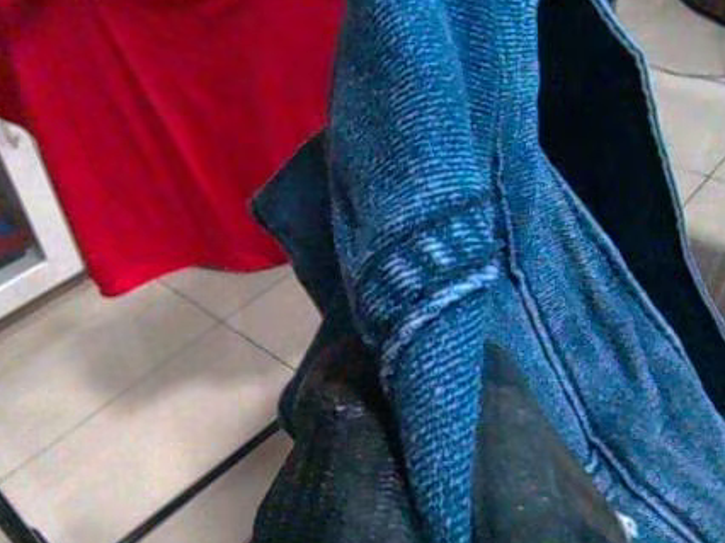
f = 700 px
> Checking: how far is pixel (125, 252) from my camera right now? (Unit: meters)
0.781
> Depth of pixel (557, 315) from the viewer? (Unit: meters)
0.128
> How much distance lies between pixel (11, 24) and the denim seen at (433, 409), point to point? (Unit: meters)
0.722
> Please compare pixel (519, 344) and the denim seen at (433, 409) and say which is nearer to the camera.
denim seen at (433, 409)
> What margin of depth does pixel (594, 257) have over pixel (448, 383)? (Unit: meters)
0.070
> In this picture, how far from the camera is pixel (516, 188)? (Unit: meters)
0.114
